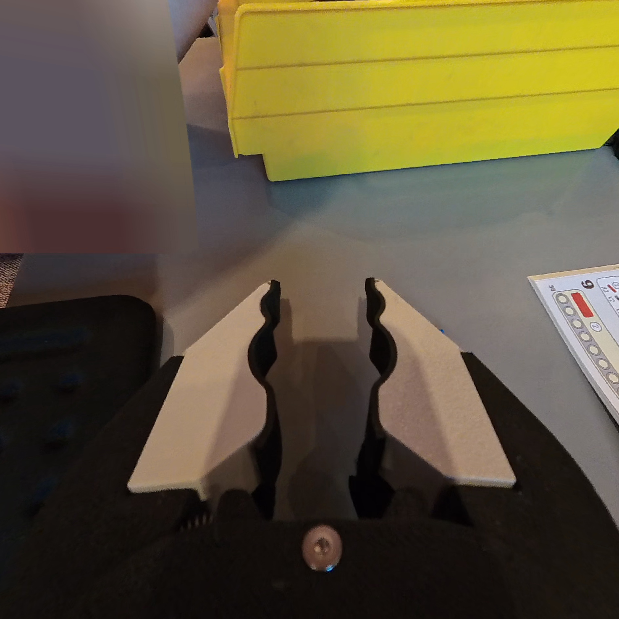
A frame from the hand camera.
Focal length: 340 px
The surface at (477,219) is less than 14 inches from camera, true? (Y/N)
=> Y
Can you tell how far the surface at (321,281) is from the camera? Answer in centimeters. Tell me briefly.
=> From the lens, the surface at (321,281) is about 19.8 centimeters away.
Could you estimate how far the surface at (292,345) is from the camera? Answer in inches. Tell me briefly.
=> Relative to the camera, the surface at (292,345) sits at a depth of 7.0 inches.
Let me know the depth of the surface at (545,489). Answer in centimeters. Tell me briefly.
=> The surface at (545,489) sits 5.9 centimeters from the camera.
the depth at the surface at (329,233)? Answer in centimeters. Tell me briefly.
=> In camera coordinates, the surface at (329,233) has a depth of 21.8 centimeters.
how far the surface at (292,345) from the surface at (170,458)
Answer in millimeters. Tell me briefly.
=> The distance separating the surface at (292,345) and the surface at (170,458) is roughly 112 millimeters.
